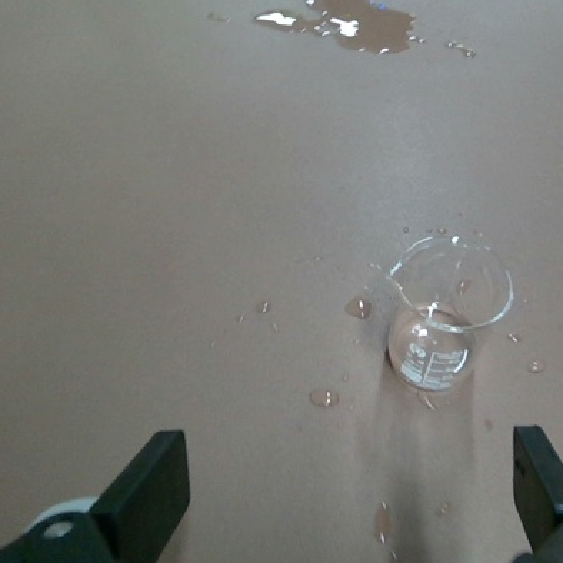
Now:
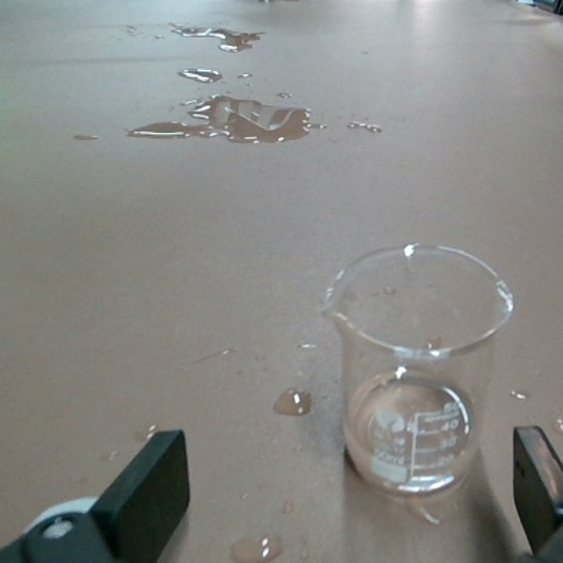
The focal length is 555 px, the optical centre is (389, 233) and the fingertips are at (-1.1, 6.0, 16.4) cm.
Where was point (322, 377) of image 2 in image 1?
[380, 293]
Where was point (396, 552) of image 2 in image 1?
[405, 419]
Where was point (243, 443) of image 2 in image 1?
[322, 329]
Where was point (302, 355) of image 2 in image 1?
[370, 272]
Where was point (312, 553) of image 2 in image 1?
[355, 408]
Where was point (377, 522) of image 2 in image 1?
[398, 399]
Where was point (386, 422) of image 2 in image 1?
[415, 350]
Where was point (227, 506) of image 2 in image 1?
[309, 368]
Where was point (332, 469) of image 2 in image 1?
[376, 360]
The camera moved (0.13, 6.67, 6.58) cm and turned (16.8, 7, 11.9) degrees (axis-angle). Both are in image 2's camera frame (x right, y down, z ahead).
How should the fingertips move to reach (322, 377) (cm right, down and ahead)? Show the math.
In image 1: (380, 293)
Lens distortion: small
Without the rotation = (380, 293) rotated by (-16.8, -7, -11.9) degrees = (340, 477)
Parallax in y = 477 − 377 = 100 px
Pixels from centre = 477 − 233 = 244 px
Depth = (focal length × move down − pixels from centre × move ahead) / parallax = (555 × 6.67 − 244 × 6.58) / 100 = (3701.85 − 1605.52) / 100 = 2096.33 / 100 = 21.0 cm
Right of the camera = (x − centre x) × depth / focal length = (322 − 389) × 21.0 / 555 = -2.5 cm
Down from the camera = (y − centre y) × depth / focal length = (377 − 233) × 21.0 / 555 = 5.4 cm
From the fingertips = (right, down, depth) − fingertips = (-2.5, 5.4, 21.0) − (-1.1, 6.0, 16.4) = (-1.4, -0.6, 4.6) cm
Between the fingers? no
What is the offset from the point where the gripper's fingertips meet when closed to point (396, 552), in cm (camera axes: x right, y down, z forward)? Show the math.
In image 1: (405, 419)
Lens distortion: small
Without the rotation = (405, 419) rotated by (-16.8, -7, -11.9) degrees = (397, 624)
Parallax in y = 624 − 552 = 72 px
Pixels from centre = 624 − 233 = 391 px
Depth = (focal length × move down − pixels from centre × move ahead) / parallax = (555 × 6.67 − 391 × 6.58) / 72 = (3701.85 − 2572.78) / 72 = 1129.07 / 72 = 15.7 cm
Right of the camera = (x − centre x) × depth / focal length = (396 − 389) × 15.7 / 555 = 0.2 cm
Down from the camera = (y − centre y) × depth / focal length = (552 − 233) × 15.7 / 555 = 9.0 cm
From the fingertips = (right, down, depth) − fingertips = (0.2, 9.0, 15.7) − (-1.1, 6.0, 16.4) = (1.3, 3.0, -0.7) cm
Between the fingers? no
